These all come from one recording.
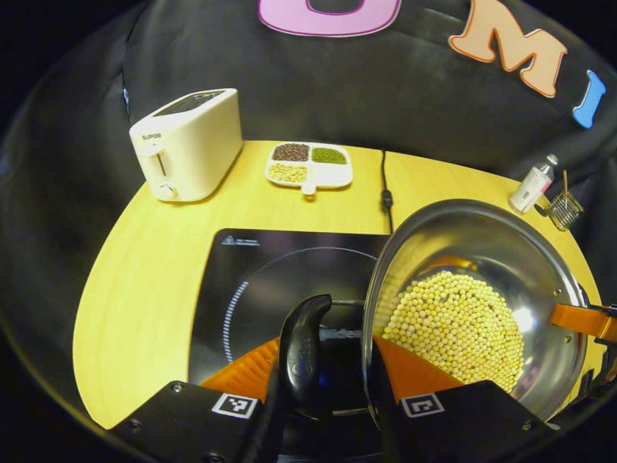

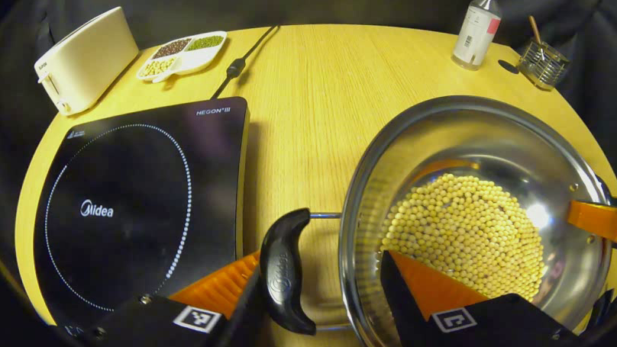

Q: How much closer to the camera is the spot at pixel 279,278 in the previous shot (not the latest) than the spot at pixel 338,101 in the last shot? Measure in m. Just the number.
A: 0.042
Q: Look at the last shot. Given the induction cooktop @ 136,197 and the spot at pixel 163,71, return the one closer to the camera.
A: induction cooktop @ 136,197
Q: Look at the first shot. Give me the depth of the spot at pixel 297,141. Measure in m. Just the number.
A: 0.491
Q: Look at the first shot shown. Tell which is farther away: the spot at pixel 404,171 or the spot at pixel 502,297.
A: spot at pixel 404,171
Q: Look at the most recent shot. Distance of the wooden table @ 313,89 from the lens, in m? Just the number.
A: 0.279
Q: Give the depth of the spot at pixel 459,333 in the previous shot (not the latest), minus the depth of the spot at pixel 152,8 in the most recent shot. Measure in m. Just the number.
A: -0.154
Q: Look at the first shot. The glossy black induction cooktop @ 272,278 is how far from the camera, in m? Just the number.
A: 0.225
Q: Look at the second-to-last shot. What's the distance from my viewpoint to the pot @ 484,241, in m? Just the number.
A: 0.185
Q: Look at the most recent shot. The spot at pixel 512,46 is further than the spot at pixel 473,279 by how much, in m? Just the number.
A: 0.242
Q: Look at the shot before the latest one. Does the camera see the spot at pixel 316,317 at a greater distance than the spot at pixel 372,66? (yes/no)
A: no
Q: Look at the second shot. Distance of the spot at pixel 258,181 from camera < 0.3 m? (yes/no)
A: yes
